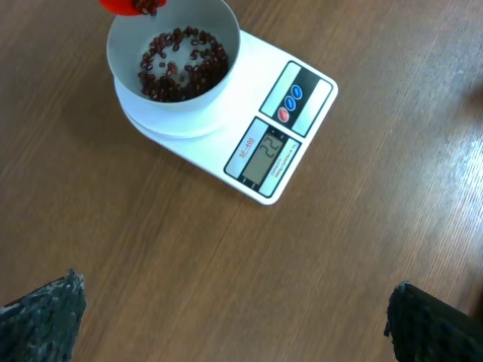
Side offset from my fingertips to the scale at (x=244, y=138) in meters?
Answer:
Right by 0.003 metres
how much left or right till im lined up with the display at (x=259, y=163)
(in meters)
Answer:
Right by 0.019 metres
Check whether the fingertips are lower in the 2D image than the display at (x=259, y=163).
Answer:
Yes
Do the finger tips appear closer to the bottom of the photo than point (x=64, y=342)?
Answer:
No
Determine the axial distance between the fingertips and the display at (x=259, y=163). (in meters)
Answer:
~0.238 metres
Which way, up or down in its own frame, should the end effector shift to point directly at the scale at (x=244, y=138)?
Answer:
Down
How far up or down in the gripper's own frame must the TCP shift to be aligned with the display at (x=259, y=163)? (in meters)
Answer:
Down by 0.058 metres
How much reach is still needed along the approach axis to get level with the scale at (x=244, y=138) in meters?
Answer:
~0.252 metres
